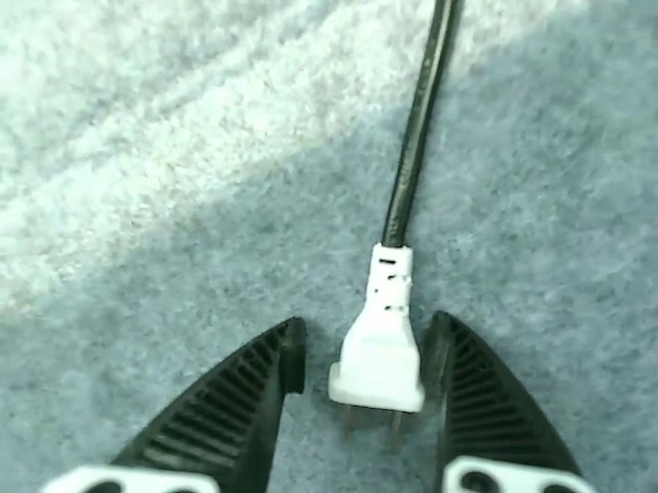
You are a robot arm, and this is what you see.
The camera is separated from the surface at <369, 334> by 0.118 meters.
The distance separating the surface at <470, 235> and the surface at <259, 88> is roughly 0.070 meters.
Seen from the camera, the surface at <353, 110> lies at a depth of 0.124 meters.
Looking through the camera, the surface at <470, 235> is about 0.130 meters away.
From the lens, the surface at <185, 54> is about 0.123 meters away.
